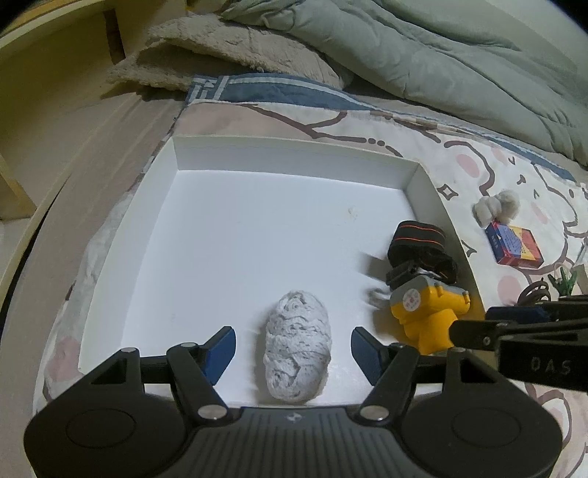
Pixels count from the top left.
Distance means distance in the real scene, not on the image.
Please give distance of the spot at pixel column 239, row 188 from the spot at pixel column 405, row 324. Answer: 23 centimetres
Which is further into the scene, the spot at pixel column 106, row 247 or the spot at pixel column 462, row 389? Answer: The spot at pixel column 106, row 247
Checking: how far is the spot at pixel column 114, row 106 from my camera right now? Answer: 41 centimetres
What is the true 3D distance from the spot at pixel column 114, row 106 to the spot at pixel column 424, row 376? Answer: 66 centimetres
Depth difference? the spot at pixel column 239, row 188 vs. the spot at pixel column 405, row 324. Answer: 9 centimetres
